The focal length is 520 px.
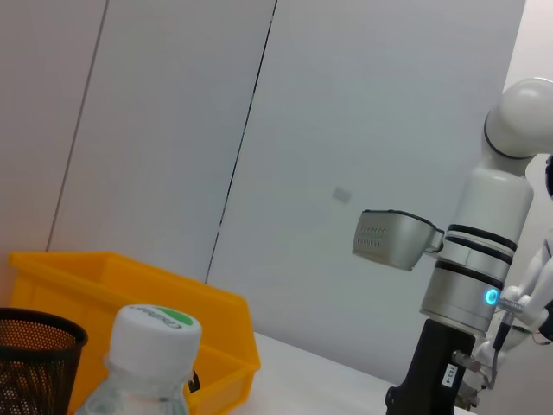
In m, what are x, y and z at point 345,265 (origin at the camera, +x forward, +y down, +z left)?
(0.891, 0.095, -0.126)

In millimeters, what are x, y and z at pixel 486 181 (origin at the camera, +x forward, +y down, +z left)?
(530, -28, -215)

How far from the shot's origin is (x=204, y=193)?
0.86 m

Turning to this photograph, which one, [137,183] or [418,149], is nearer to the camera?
[137,183]

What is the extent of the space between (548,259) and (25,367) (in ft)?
6.65

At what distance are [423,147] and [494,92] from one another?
13.3cm

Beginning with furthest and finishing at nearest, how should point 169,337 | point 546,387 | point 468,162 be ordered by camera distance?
point 546,387
point 468,162
point 169,337

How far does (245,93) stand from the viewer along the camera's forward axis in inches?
35.86

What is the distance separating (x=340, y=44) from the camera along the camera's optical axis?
2.923ft

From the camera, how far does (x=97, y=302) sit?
0.46 metres

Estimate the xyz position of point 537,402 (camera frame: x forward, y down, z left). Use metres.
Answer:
(2.115, 0.770, -1.062)

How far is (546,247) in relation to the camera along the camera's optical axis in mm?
1994

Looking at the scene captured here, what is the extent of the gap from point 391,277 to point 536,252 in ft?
5.17

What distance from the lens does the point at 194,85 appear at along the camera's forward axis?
2.459 feet

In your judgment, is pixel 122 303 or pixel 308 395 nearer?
pixel 122 303

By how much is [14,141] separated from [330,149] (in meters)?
0.53

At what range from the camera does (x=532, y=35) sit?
2221 millimetres

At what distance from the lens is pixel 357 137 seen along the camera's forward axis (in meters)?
0.89

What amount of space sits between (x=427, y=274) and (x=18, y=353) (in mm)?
675

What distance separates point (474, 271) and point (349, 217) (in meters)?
0.39

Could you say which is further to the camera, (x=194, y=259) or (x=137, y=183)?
(x=194, y=259)

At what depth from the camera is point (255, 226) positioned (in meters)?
0.93

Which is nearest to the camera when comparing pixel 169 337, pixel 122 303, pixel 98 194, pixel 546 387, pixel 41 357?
pixel 169 337
